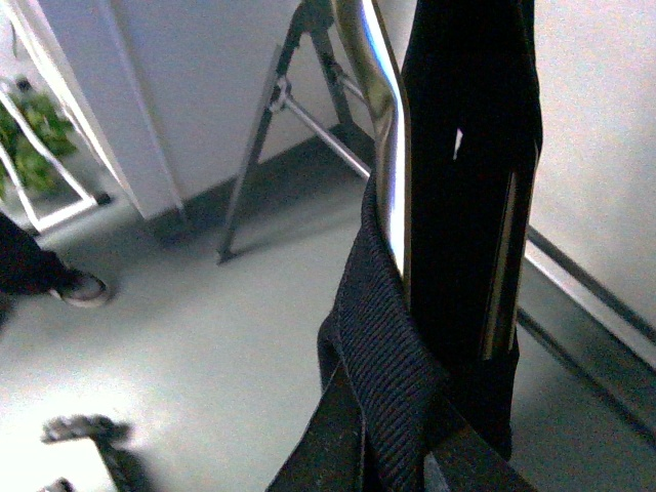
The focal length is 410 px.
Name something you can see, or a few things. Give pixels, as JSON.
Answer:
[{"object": "floor", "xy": [206, 339]}]

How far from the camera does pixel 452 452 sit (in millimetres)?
62

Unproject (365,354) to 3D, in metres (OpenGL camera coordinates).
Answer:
(0.007, -0.019, -0.074)

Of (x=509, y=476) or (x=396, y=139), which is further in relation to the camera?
(x=396, y=139)

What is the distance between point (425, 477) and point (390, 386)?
15 millimetres

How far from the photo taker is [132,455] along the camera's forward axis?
0.959 meters

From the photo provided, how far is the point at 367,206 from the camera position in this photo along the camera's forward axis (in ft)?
0.287

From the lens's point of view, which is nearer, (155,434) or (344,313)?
(344,313)

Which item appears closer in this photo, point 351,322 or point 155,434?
point 351,322

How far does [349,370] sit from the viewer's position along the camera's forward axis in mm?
75

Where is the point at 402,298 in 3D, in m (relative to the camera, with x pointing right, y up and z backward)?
(0.013, -0.008, -0.072)

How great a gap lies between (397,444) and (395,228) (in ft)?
0.127

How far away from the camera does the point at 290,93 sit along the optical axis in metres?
0.903

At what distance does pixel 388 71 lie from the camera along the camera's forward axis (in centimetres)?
8.9

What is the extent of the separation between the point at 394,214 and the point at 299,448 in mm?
45

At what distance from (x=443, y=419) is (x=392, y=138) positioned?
0.181 feet

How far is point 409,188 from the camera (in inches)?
3.28

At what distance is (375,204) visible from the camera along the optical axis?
0.281ft
